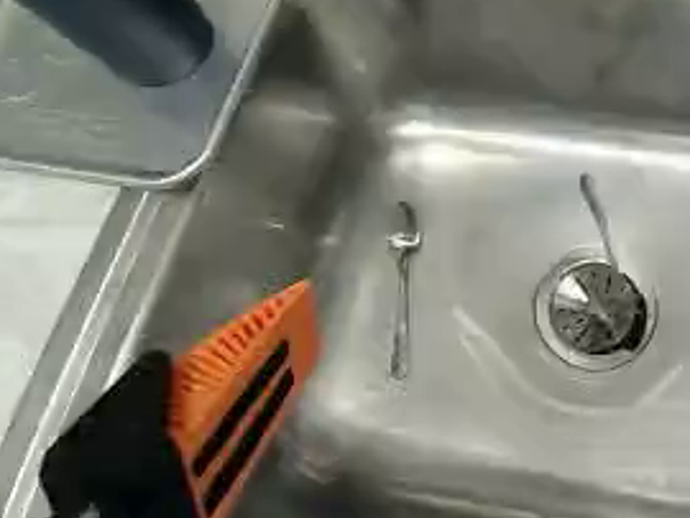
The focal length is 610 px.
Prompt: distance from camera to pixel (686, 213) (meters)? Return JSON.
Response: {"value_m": 0.529}

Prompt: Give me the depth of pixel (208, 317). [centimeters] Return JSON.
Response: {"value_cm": 46.3}

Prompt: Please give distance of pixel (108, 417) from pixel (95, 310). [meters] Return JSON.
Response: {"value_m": 0.304}

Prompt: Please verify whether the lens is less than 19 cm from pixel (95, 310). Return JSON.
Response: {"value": false}

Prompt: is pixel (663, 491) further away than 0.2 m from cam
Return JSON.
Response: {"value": true}

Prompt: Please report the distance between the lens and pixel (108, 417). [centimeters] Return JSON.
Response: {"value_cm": 14.2}

